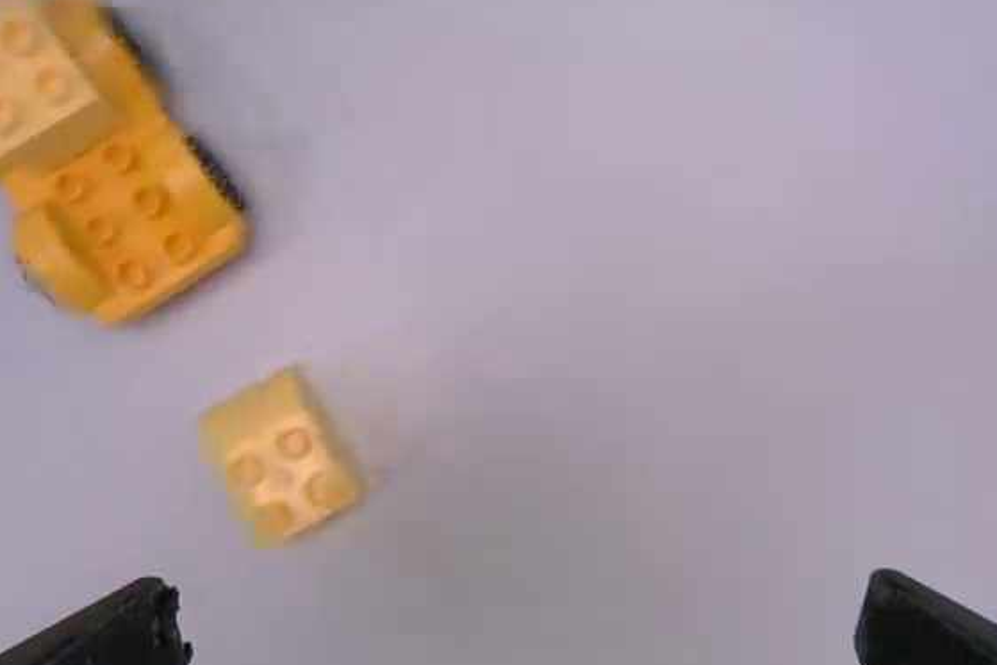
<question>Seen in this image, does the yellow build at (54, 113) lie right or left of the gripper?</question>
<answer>left</answer>
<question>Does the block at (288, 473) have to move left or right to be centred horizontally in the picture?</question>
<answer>right</answer>
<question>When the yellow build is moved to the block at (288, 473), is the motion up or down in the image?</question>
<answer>down</answer>
